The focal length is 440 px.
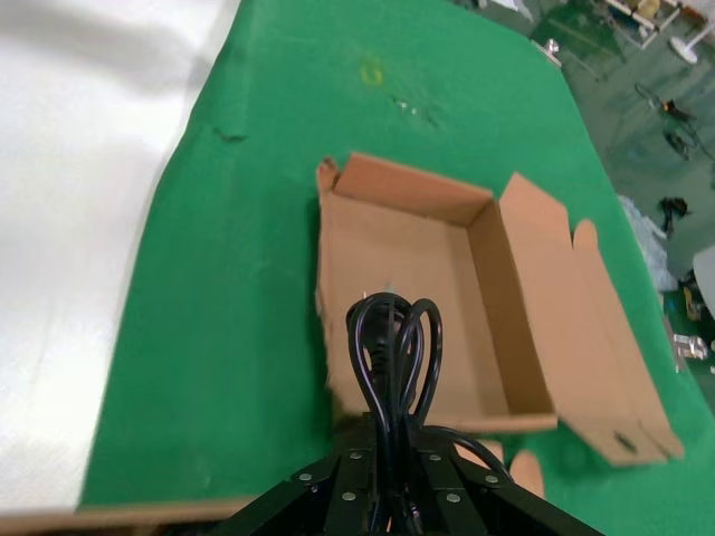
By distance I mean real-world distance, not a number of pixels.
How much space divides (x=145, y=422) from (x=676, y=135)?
4.094m

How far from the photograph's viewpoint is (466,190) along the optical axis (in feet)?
1.558

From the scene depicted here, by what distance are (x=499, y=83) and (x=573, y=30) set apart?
3611 mm

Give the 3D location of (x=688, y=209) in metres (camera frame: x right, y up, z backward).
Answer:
(2.065, 0.385, -2.717)

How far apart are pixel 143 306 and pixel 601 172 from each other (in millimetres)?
725

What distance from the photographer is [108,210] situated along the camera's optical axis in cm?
35.7

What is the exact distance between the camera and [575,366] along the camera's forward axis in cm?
43.6

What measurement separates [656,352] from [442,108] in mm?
432

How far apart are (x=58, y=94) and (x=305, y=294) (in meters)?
0.288

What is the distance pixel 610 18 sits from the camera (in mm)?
4046

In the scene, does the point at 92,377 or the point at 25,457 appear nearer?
the point at 25,457

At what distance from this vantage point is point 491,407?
0.411 m

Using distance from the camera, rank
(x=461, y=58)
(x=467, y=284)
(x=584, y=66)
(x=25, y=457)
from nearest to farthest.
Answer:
(x=25, y=457) → (x=467, y=284) → (x=461, y=58) → (x=584, y=66)

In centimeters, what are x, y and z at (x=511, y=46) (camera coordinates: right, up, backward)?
(29.0, 43.1, -83.4)

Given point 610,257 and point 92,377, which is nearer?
point 92,377

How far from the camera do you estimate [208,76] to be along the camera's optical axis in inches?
17.90

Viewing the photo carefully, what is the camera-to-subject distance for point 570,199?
650mm

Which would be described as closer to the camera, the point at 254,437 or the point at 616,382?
the point at 254,437

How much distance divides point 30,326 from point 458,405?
34.1 centimetres

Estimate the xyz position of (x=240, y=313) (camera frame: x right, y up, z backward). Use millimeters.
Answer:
(-97, -35, -358)

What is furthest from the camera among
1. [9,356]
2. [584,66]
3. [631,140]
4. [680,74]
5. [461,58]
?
[680,74]

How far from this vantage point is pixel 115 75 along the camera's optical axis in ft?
1.404

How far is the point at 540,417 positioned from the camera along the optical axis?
0.363m
